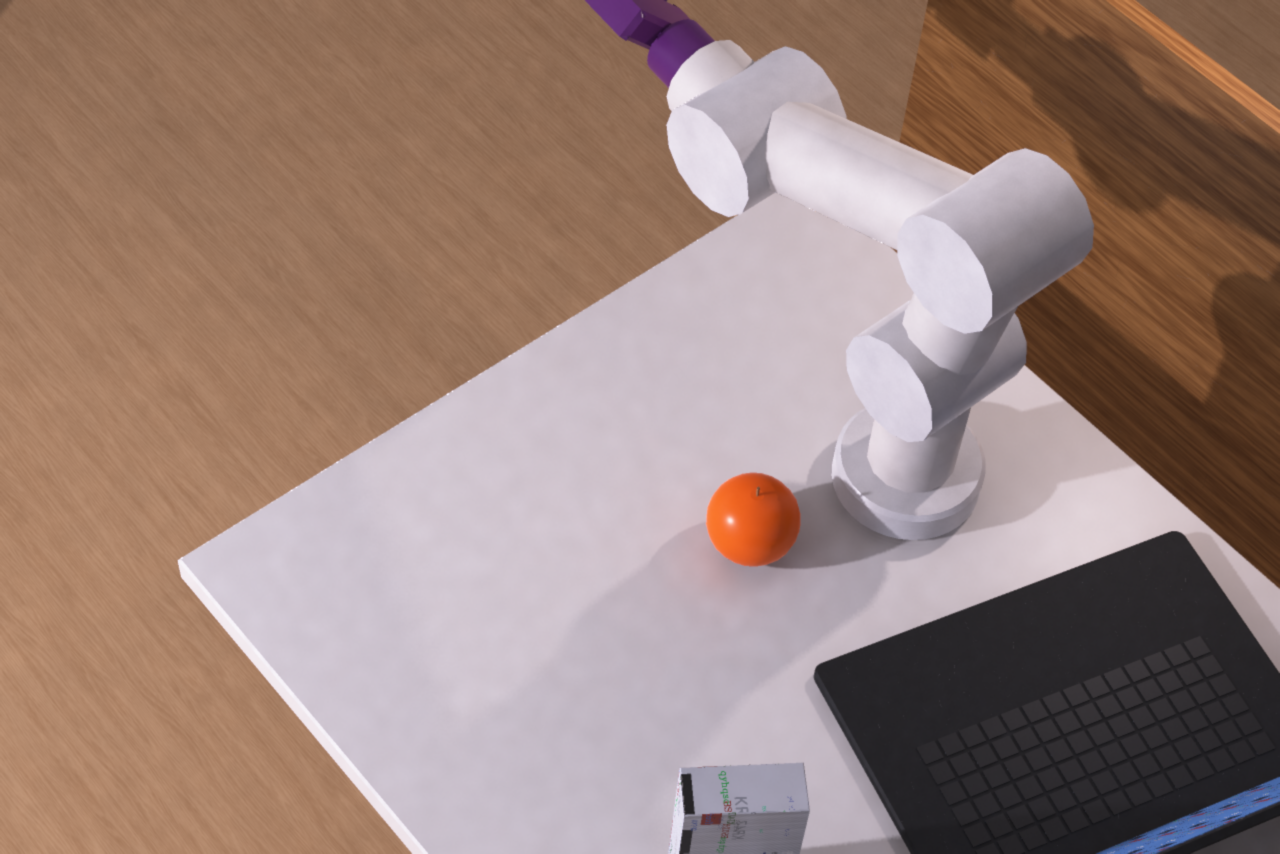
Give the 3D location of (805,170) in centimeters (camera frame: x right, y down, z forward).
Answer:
(12.5, -19.4, 173.4)

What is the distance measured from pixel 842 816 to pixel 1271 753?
1.134ft

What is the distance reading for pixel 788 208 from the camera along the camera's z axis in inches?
83.83

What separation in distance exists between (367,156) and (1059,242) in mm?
1865

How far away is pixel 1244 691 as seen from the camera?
183.3 cm

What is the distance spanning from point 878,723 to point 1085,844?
0.183m

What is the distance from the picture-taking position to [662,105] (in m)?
3.439

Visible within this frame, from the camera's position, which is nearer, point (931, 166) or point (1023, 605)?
point (931, 166)

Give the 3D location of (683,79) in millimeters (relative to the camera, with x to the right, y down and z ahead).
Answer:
(34, -275, 1808)

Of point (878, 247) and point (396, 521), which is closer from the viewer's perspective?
point (396, 521)

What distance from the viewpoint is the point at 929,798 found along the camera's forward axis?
5.787 ft

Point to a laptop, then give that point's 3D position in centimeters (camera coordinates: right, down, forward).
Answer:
[1071,715], at (34.2, 22.8, 181.2)

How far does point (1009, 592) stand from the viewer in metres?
1.879

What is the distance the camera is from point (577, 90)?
11.314 ft

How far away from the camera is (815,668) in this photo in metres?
1.829

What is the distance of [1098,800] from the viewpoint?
1.769 metres

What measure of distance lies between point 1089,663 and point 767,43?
6.117 feet

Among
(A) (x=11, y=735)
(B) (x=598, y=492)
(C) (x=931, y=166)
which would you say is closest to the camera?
(C) (x=931, y=166)
